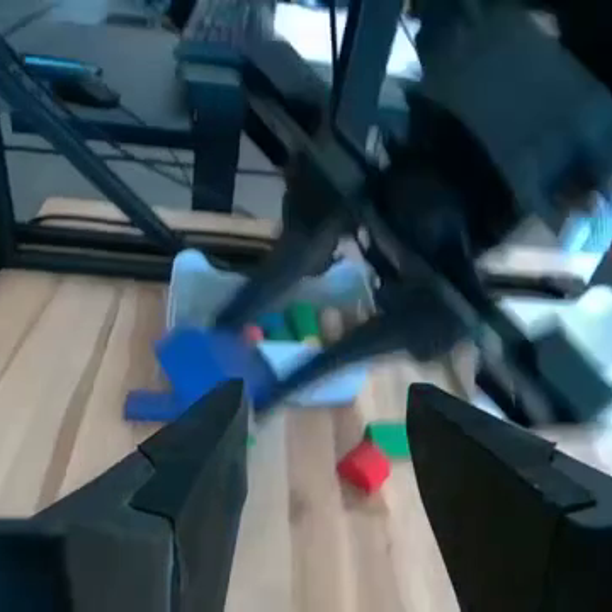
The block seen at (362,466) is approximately 3.7 centimeters in width.
